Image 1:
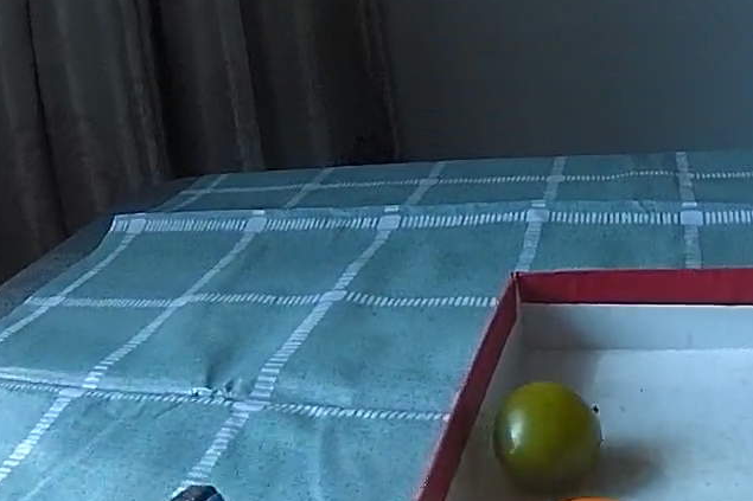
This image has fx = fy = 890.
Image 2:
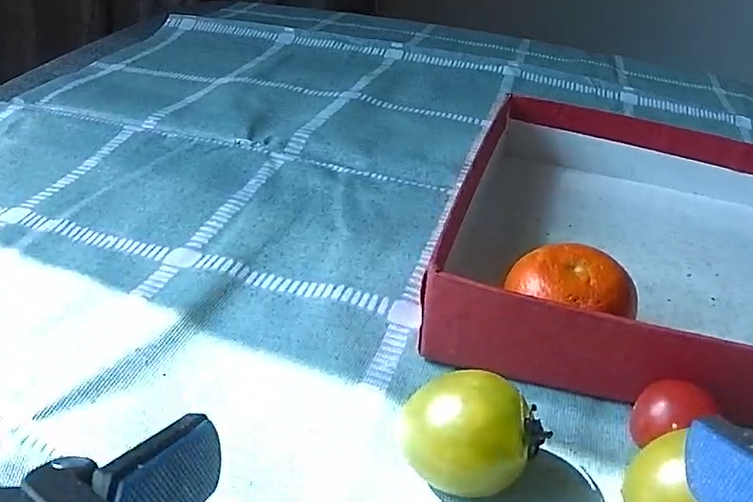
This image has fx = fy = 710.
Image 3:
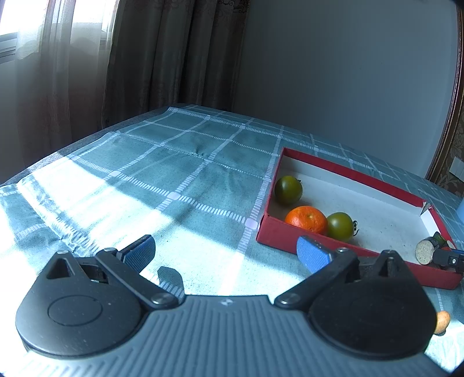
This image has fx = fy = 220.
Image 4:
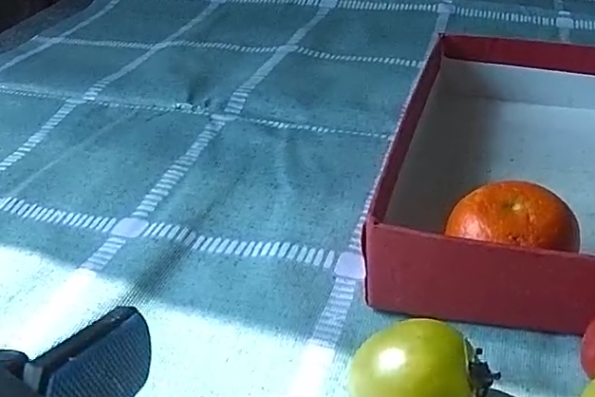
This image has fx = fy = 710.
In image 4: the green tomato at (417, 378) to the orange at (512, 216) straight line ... 7 cm.
